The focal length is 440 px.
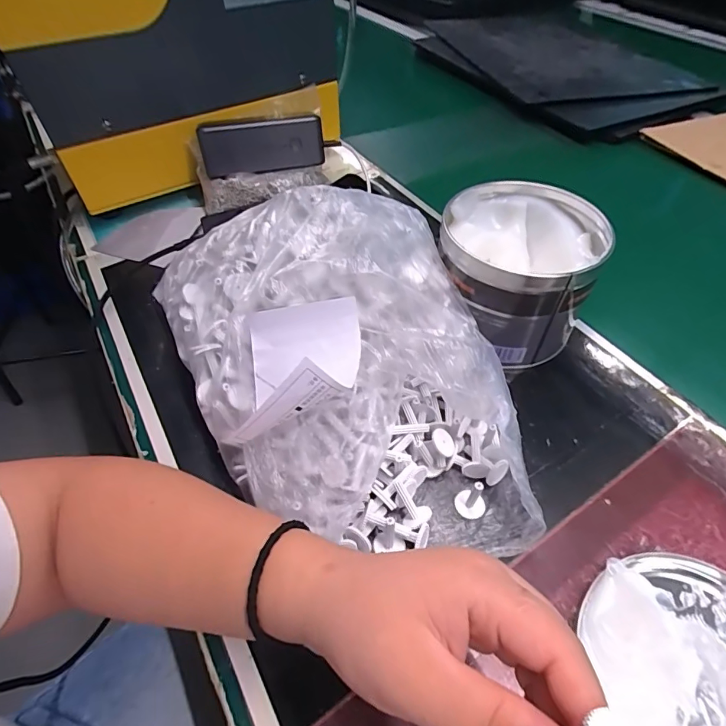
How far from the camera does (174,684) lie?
372 millimetres

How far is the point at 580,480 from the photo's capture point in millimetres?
314

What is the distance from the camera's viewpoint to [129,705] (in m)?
0.358

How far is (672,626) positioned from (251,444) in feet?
0.839

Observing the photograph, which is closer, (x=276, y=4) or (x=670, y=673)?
(x=670, y=673)

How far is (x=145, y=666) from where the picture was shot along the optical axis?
37.6 cm

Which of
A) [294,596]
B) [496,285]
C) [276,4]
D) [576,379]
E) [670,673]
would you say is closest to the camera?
[294,596]

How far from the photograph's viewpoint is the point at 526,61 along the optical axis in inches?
31.08

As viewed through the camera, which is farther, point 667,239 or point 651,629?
point 667,239

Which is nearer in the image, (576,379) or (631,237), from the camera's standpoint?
(576,379)

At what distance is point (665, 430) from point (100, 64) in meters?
0.866

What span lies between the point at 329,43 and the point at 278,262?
18.56 inches

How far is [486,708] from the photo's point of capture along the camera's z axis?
0.138m

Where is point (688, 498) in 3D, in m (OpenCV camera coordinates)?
(0.224, 0.094, 0.305)

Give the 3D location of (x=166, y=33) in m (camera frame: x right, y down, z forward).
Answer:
(-0.232, -0.390, 0.523)

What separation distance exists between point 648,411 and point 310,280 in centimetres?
28.3

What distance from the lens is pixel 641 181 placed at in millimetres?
652

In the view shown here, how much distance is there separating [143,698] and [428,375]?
14.02 inches

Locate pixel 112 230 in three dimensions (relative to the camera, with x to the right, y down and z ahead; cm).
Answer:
(-29.1, -15.5, 51.5)

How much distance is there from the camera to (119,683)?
0.367 meters

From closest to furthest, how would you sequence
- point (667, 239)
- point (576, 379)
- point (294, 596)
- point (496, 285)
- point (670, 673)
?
point (294, 596), point (670, 673), point (496, 285), point (576, 379), point (667, 239)

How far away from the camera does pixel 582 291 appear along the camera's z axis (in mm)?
323

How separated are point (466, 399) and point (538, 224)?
0.197m
